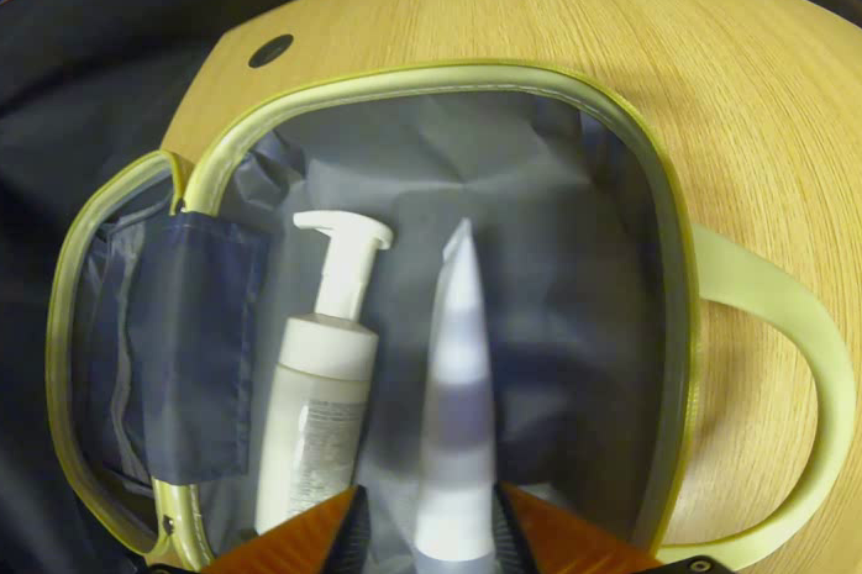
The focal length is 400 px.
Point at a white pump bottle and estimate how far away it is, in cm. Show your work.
Location: (327, 345)
Endpoints: (275, 368), (369, 381)
Span in pixels = √((369 − 275)² + (381 − 368)²) = 95 px
Real span ≈ 4.3 cm
Distance from the camera = focal length × real span ÷ span in pixels = 400 × 4.3 ÷ 95 = 18.1 cm
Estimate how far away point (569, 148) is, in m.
0.143
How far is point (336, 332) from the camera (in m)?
0.165
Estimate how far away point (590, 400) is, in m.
0.155
